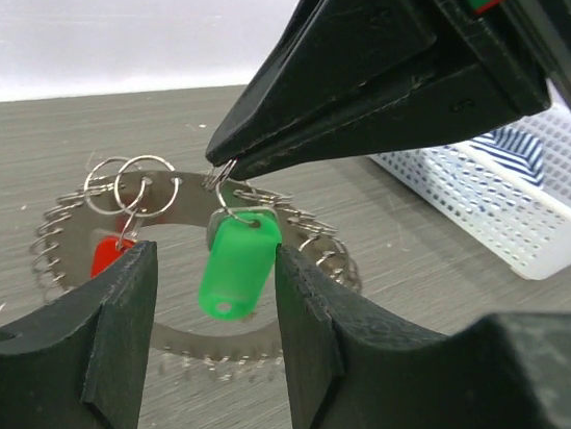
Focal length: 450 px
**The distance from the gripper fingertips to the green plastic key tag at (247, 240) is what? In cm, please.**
1.1 centimeters

